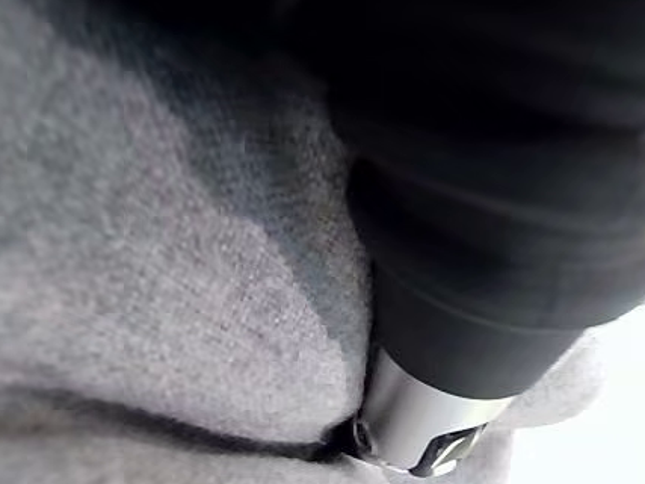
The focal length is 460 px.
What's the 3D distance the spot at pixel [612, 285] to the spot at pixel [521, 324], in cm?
1.3 centimeters
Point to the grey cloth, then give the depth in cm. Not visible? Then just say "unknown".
[62, 304], 5.3 centimeters
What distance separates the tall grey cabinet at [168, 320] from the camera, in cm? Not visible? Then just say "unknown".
unknown
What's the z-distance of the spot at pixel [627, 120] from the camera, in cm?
5.0 centimeters
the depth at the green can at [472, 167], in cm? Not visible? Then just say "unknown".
unknown
